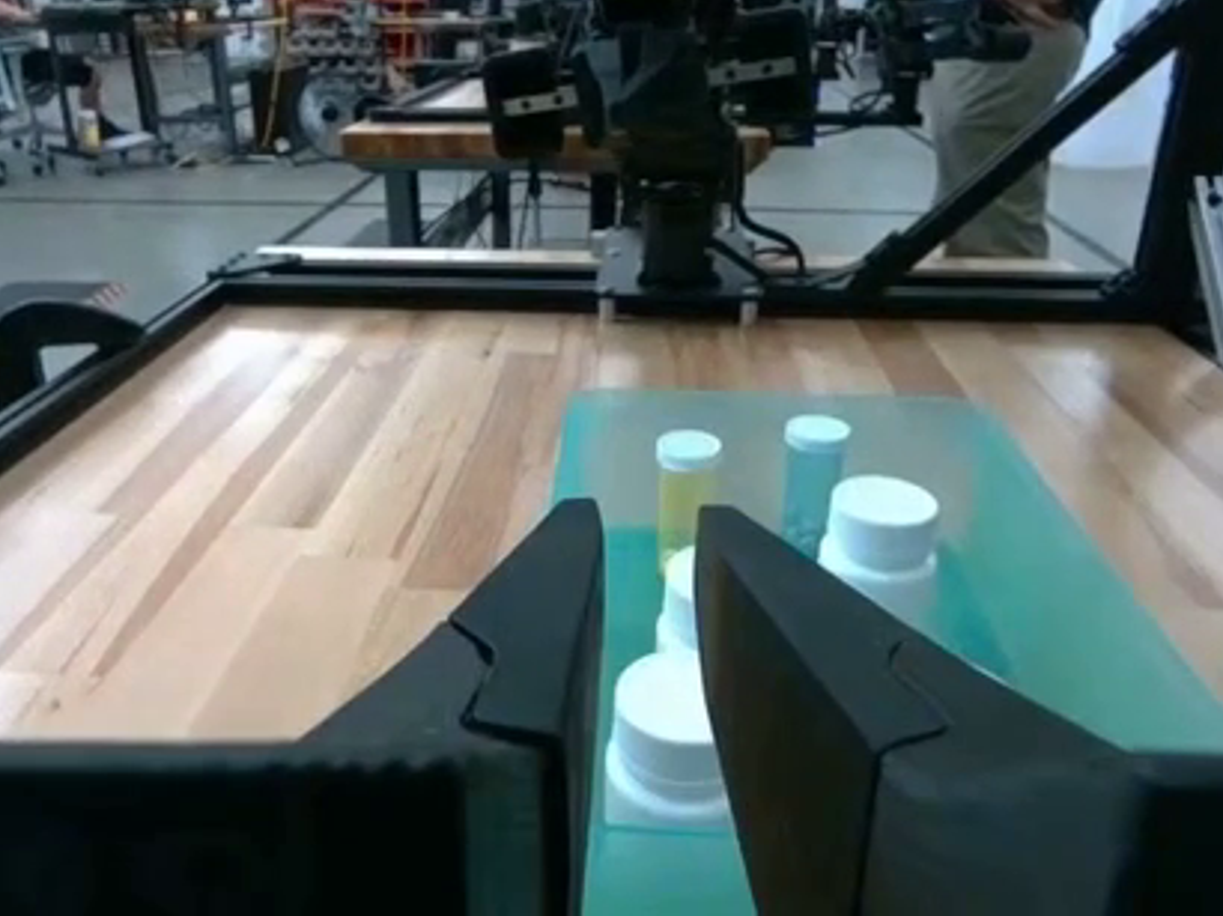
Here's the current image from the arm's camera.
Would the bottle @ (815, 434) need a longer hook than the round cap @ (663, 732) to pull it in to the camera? yes
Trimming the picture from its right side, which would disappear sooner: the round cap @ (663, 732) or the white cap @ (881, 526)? the white cap
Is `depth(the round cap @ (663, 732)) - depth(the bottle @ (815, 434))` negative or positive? negative
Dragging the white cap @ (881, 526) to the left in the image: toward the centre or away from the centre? toward the centre
